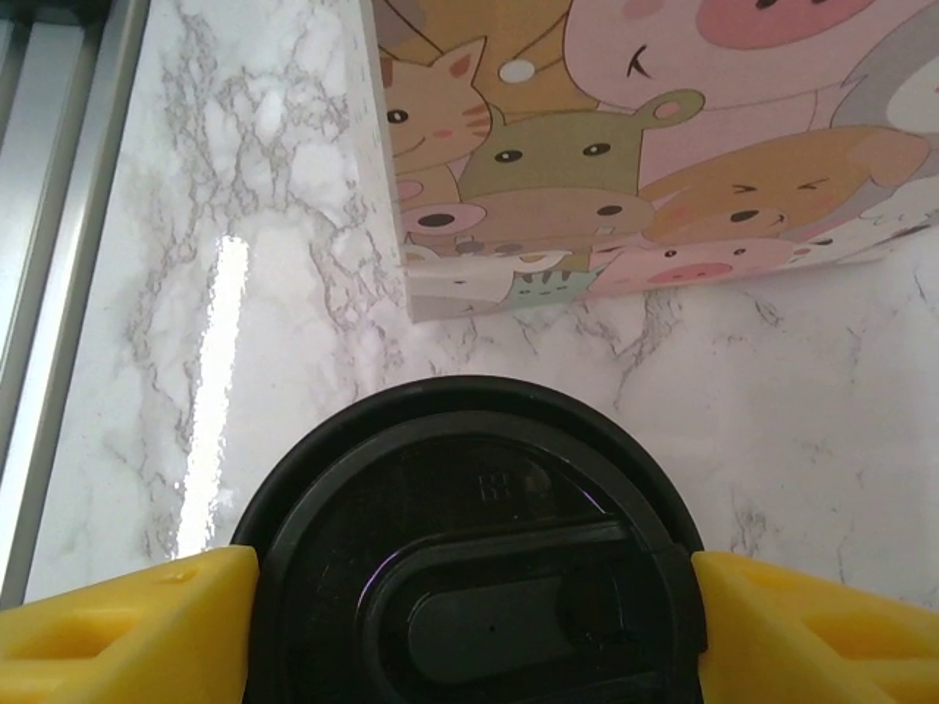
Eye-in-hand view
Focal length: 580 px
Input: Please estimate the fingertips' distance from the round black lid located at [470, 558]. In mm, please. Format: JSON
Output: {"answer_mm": 4}
